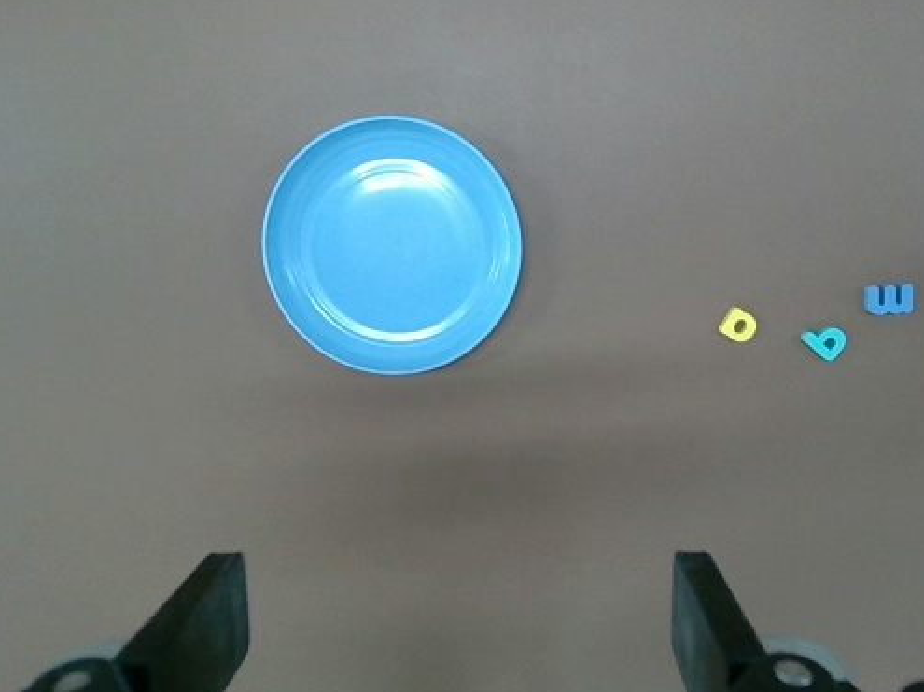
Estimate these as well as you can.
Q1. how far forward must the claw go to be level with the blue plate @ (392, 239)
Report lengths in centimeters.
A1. 41.2cm

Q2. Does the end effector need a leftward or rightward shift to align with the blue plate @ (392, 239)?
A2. Left

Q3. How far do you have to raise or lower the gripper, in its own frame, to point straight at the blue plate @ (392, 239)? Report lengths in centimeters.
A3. Up: 7.0cm

